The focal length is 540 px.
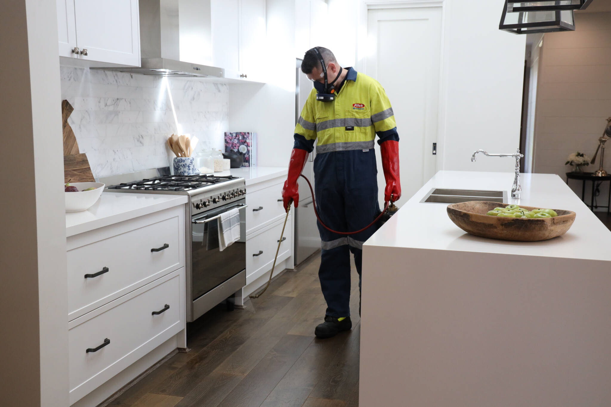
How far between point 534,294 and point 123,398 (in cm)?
175

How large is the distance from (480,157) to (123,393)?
376 centimetres

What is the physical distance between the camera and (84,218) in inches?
82.0

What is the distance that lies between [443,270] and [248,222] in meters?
2.13

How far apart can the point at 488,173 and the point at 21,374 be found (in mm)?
3145

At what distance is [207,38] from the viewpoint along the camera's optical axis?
3352mm

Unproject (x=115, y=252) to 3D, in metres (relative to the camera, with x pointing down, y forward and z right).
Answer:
(0.20, 2.22, -0.78)

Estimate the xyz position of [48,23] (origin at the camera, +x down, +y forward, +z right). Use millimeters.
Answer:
(-573, 1712, -815)

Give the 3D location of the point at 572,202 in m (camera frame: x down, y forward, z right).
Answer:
(-0.01, 2.56, 1.26)

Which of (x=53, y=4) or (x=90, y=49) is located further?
(x=90, y=49)

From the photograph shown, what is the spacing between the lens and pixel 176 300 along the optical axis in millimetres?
2730

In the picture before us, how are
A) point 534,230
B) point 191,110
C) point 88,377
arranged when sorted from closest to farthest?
point 534,230, point 88,377, point 191,110

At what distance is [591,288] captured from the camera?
4.76ft

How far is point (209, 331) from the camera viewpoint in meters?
3.10

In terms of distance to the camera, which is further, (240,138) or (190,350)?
(240,138)

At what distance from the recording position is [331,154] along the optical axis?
2.90 metres

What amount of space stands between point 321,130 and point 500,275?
5.28 ft

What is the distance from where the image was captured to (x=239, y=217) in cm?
329

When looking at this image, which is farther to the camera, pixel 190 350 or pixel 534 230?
pixel 190 350

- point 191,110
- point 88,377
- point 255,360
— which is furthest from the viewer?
point 191,110

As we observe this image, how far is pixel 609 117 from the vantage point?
24.4 feet

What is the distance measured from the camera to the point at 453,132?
4.96m

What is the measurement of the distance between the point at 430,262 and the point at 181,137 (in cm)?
241
